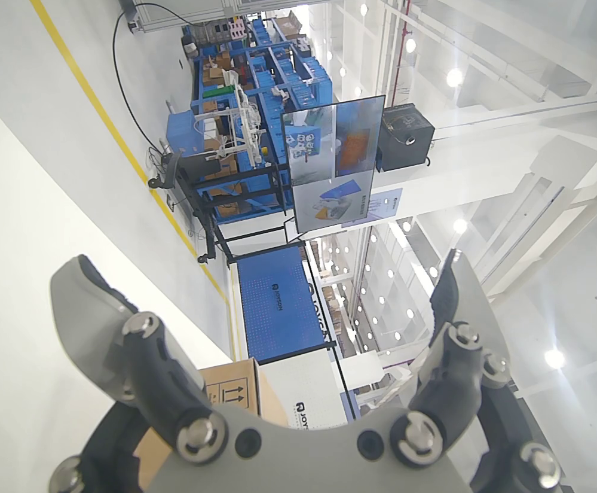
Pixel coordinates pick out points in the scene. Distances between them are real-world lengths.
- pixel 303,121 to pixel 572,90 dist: 14.4ft.
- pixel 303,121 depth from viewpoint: 7.1ft.
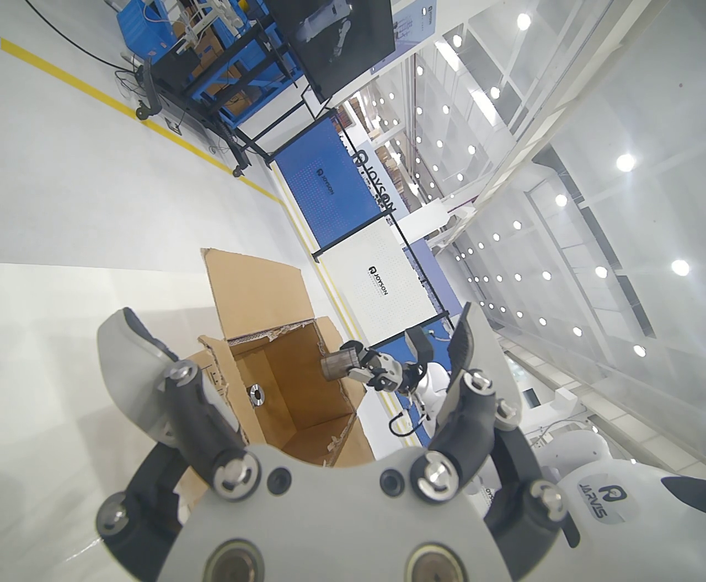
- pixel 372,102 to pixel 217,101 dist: 16.7ft.
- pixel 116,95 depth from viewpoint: 4.9ft.
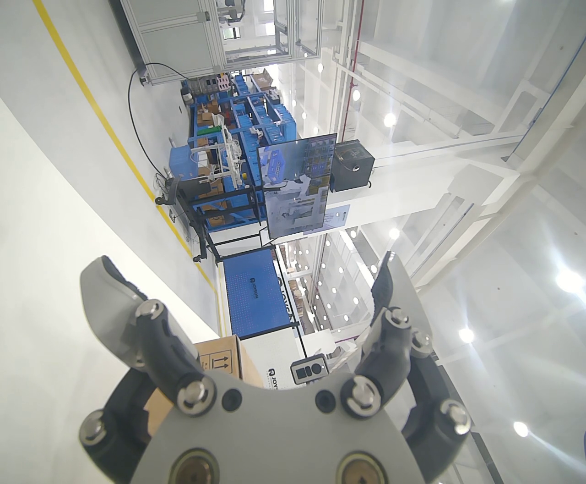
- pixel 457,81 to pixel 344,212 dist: 10.0ft.
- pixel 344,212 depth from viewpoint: 12.5ft.
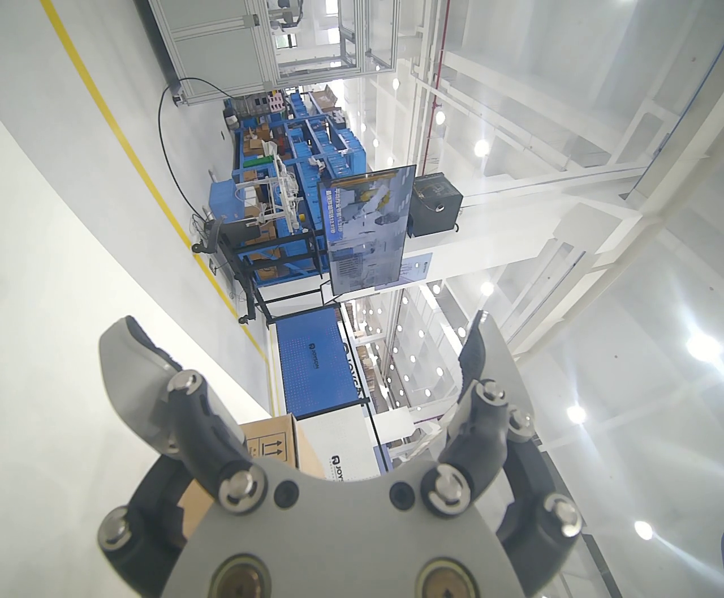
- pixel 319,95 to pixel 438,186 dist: 11.6ft.
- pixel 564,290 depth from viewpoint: 14.0ft.
